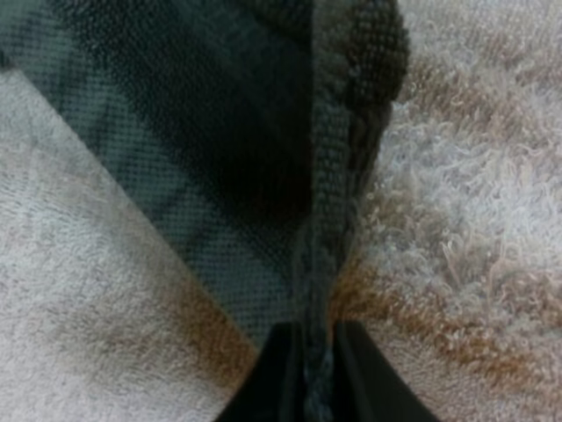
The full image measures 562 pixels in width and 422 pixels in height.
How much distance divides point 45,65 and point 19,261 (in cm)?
6.8

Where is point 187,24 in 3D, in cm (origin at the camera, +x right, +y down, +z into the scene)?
(-2.7, -5.3, 14.6)

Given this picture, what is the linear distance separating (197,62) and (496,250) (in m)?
0.114

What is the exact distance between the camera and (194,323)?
7.28 inches

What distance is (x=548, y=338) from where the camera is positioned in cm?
19.1

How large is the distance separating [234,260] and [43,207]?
0.075 m

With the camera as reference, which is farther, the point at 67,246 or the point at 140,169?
the point at 67,246

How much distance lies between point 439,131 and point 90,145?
4.35 inches

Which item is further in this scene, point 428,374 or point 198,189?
point 428,374

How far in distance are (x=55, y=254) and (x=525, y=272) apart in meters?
0.159

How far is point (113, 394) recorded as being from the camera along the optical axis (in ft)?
0.614

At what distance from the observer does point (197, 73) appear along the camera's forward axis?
148 millimetres

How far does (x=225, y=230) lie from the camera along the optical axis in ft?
0.487

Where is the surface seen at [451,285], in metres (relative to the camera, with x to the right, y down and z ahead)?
(0.055, 0.022, 0.181)

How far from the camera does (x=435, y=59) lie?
0.576 feet

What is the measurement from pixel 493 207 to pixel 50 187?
0.149m

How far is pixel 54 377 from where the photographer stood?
18.5 cm

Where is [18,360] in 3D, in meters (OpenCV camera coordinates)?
(-0.092, 0.048, 0.184)

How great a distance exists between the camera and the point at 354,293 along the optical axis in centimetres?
16.0

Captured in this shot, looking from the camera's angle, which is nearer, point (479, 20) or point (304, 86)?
point (304, 86)

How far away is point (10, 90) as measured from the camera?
16.1cm
